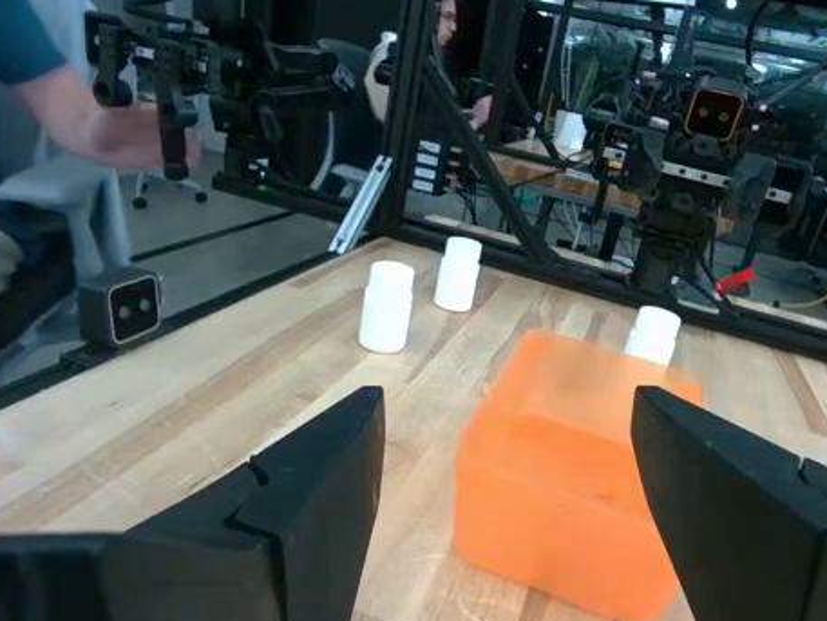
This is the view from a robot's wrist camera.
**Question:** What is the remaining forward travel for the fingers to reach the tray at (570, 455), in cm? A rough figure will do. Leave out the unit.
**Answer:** 26

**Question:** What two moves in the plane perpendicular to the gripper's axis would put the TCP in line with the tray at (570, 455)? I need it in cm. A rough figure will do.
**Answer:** right by 6 and down by 18

